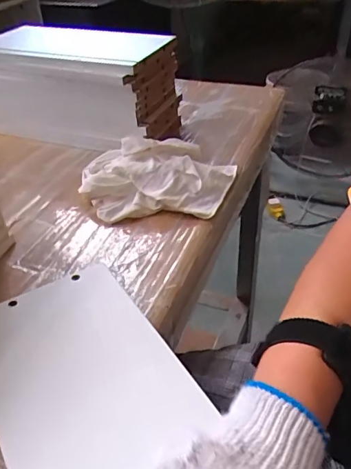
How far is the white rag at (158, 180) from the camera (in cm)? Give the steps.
Edge pixels: (81, 182), (236, 174)
Real size ≈ 20.1 cm
Size in pixels = √((236 − 81)² + (182 − 174)²) = 155 px
Focal length ≈ 440 px
Distance from the camera = focal length × real size ÷ size in pixels = 440 × 20.1 ÷ 155 = 57.1 cm
